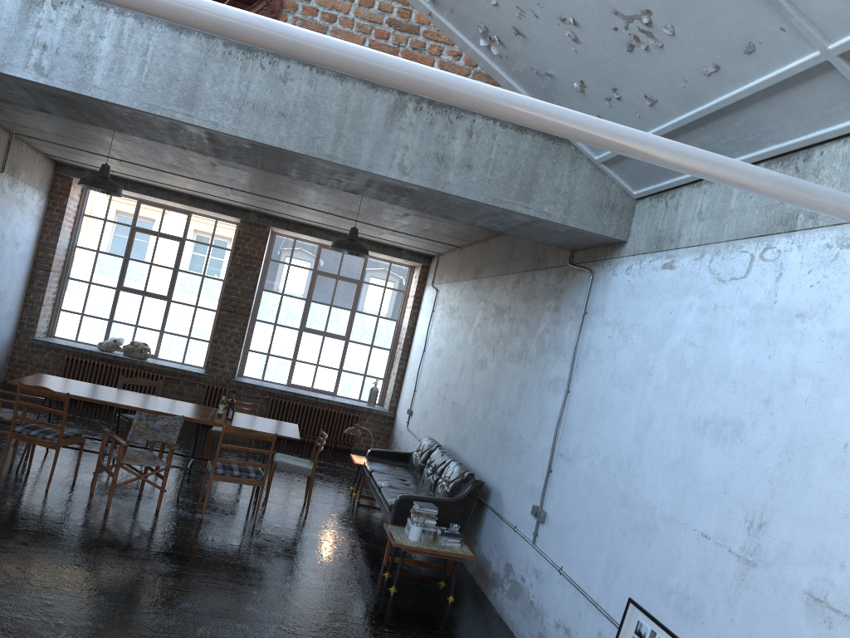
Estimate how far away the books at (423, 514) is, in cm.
708.4
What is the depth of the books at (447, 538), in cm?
707.8
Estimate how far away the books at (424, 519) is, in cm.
708.9
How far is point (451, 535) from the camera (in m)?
7.071
